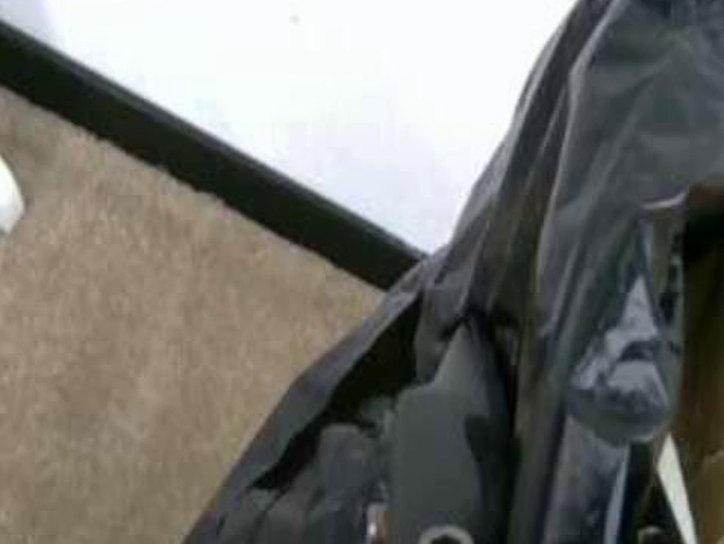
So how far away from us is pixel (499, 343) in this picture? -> 11.7 centimetres.
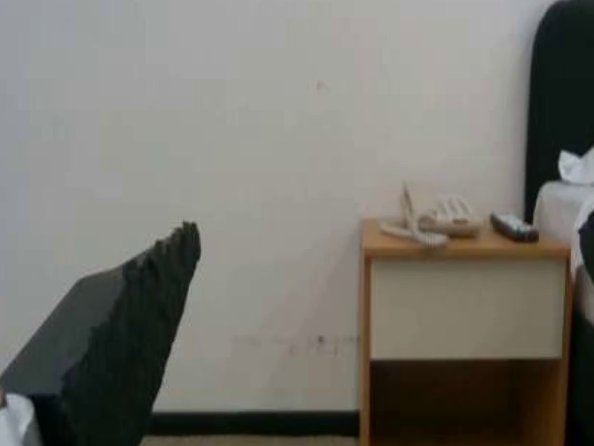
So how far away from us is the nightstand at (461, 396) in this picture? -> 115.0 centimetres.
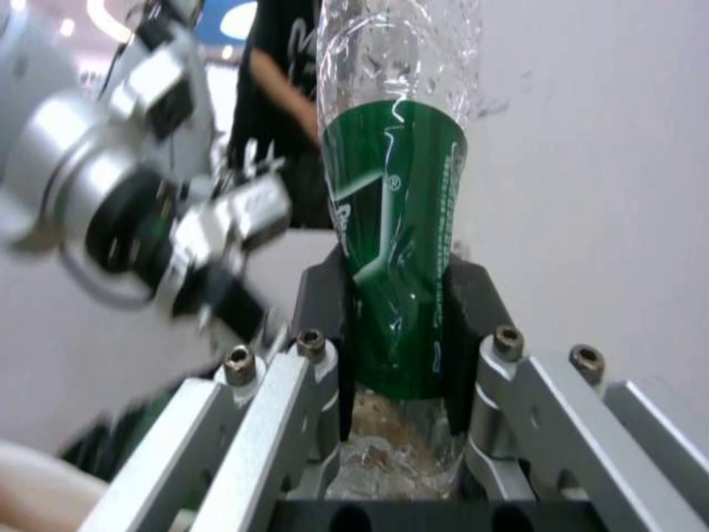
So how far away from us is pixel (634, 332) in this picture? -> 53.2 centimetres.
